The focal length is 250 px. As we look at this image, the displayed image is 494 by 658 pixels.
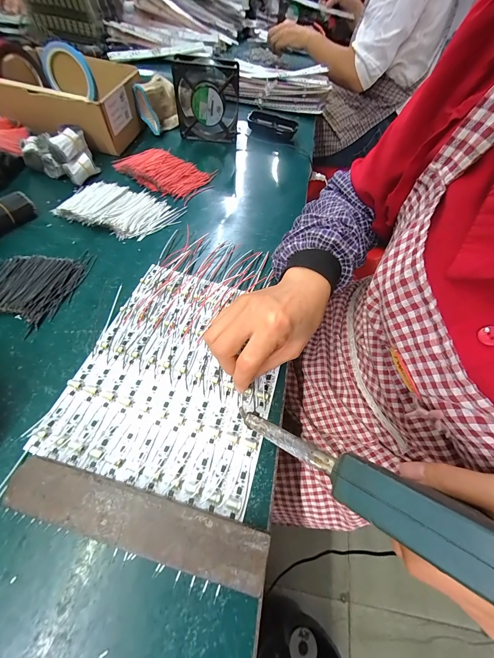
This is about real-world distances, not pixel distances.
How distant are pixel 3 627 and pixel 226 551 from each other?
0.148 m

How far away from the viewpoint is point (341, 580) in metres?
0.738

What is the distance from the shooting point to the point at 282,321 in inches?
7.83

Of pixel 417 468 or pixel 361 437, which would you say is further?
pixel 361 437

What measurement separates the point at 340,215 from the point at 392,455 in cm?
28.8

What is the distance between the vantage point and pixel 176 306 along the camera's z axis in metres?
0.302

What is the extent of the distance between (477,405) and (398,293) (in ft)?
0.294

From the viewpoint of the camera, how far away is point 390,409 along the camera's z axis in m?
0.283

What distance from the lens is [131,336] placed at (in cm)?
28.1

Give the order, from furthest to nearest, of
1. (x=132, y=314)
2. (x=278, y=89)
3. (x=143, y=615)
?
(x=278, y=89), (x=132, y=314), (x=143, y=615)

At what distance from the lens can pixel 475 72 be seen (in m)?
0.168

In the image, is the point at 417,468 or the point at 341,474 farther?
the point at 417,468

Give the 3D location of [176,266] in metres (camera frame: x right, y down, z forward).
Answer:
(-0.095, -0.085, 0.331)

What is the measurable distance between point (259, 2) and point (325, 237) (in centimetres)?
142.0

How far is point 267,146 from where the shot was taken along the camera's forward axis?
0.522 meters

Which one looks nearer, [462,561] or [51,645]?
[462,561]

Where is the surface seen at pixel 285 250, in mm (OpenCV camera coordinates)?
(46, -95, 294)

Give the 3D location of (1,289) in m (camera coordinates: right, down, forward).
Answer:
(-0.287, -0.047, 0.291)

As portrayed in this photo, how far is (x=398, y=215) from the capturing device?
248 millimetres

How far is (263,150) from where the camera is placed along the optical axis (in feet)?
1.701

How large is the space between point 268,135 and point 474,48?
444 mm

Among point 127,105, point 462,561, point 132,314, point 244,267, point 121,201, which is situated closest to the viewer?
point 462,561

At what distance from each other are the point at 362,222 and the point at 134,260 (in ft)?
1.012
